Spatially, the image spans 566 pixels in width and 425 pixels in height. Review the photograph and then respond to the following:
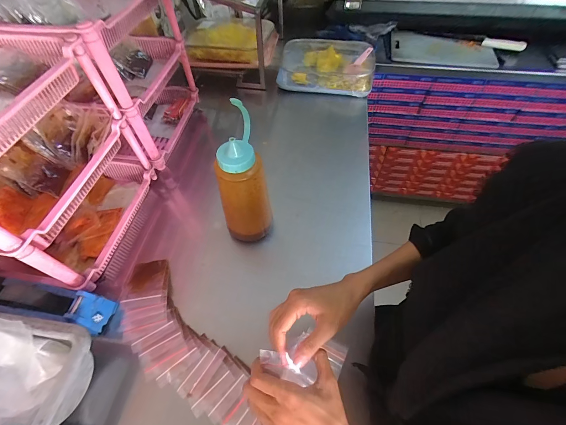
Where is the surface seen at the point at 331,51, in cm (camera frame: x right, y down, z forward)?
(17.0, -55.7, 94.6)

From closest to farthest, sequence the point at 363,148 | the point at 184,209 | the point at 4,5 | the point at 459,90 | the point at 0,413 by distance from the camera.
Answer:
the point at 0,413
the point at 4,5
the point at 363,148
the point at 184,209
the point at 459,90

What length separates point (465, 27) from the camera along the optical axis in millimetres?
1062

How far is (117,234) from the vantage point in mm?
558

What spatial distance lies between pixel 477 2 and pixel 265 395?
1.387 metres

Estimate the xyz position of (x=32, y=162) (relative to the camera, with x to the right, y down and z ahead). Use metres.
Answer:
(-0.427, -0.086, 0.466)

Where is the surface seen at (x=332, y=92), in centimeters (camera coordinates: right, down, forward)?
(16.2, -39.2, 89.5)

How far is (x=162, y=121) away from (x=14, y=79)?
15.95 inches

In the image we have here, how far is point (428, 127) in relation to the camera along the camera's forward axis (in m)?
1.231

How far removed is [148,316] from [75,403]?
144 millimetres

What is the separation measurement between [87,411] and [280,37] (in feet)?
4.139

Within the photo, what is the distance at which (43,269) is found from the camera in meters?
0.410

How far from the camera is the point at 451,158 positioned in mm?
1359

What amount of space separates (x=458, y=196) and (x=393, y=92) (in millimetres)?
816

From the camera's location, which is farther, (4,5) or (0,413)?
(4,5)

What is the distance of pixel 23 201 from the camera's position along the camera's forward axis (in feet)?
1.516

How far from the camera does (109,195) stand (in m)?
0.655

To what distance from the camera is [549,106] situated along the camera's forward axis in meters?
1.076

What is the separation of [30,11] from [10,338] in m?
0.500

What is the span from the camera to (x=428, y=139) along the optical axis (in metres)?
1.281

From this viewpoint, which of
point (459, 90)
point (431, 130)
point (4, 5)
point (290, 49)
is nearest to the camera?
point (4, 5)

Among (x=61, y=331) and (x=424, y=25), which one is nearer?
(x=61, y=331)

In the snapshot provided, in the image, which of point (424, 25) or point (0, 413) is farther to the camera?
point (424, 25)
